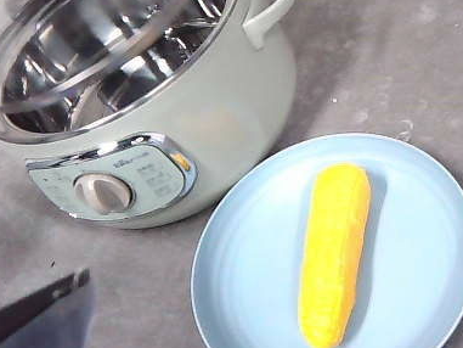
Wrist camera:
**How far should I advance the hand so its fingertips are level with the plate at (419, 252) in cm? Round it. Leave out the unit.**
21

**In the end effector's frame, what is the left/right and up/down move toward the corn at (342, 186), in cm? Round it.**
right: 4; down: 7

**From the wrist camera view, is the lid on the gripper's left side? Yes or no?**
Yes.

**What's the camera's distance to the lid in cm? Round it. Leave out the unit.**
49

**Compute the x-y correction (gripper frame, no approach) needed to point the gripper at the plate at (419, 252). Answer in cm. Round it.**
right: 9; down: 11

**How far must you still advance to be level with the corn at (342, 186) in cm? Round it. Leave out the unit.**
23

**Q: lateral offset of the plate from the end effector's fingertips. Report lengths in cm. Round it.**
right: 9

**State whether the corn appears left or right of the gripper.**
right

